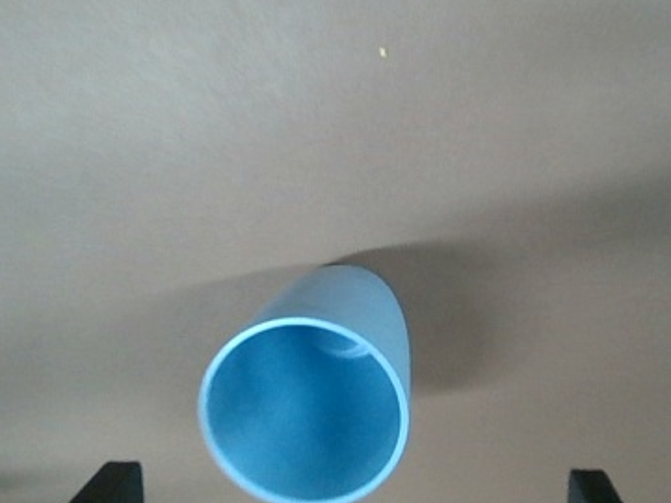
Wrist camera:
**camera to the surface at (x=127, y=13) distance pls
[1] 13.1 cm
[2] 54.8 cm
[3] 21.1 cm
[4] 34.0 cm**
4

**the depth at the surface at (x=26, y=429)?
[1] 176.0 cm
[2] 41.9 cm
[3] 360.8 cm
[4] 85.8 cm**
2

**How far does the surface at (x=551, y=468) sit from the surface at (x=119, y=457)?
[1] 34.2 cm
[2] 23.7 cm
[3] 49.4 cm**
2

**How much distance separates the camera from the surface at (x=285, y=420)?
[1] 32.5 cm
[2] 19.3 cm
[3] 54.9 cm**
1

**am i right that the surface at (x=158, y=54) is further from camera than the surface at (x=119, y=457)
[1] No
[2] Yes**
1

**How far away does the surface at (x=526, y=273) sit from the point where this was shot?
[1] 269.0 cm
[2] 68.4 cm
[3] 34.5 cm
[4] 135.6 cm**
3

